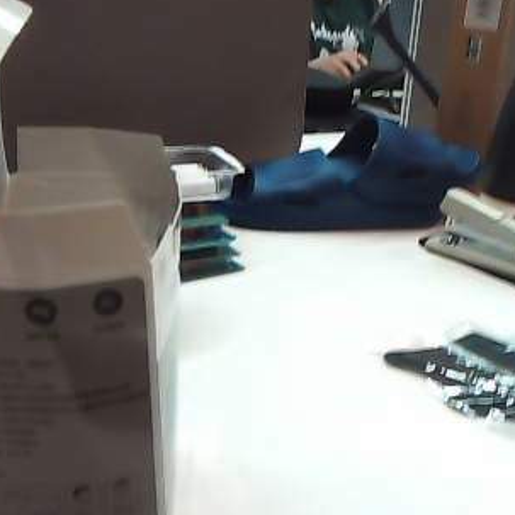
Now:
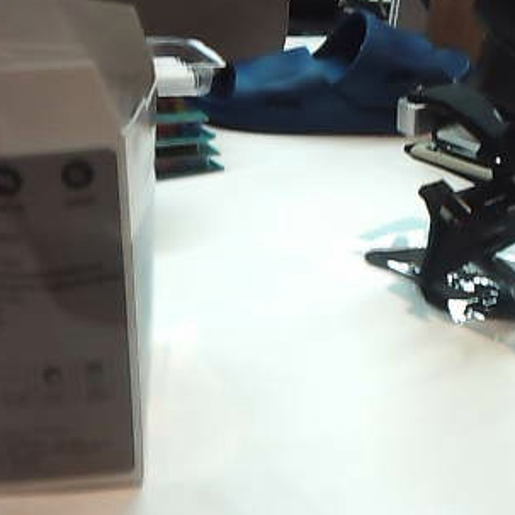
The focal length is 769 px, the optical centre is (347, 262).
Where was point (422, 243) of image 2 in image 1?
[440, 342]
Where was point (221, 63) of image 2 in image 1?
[241, 169]
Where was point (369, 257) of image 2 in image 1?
[388, 358]
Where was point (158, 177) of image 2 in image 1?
[183, 281]
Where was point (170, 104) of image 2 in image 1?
[193, 209]
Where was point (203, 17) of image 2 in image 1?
[221, 119]
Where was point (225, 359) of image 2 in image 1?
[247, 465]
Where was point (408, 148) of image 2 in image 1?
[423, 242]
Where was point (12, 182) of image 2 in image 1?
[48, 312]
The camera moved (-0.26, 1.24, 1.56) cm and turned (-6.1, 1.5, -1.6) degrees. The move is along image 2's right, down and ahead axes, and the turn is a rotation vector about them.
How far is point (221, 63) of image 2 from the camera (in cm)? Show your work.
In image 1: (241, 169)
Lens distortion: small
Without the rotation = (241, 169) rotated by (6.1, -1.5, 1.6) degrees = (222, 81)
Disparity in y = 81 - 63 = 18 px
Pixels from centre = 81 - 262 = -181 px
Depth = (focal length · move down - pixels from centre · move ahead) / disparity = (769 · 1.24 - (-181) · 1.56) / 18 = (953.56 - (-282.36)) / 18 = 1235.92 / 18 = 68.7 cm
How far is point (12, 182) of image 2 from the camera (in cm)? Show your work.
In image 1: (48, 312)
Lens distortion: small
Without the rotation = (48, 312) rotated by (6.1, -1.5, 1.6) degrees = (25, 221)
Disparity in y = 221 - 182 = 39 px
Pixels from centre = 221 - 262 = -41 px
Depth = (focal length · move down - pixels from centre · move ahead) / disparity = (769 · 1.24 - (-41) · 1.56) / 39 = (953.56 - (-63.96)) / 39 = 1017.52 / 39 = 26.1 cm
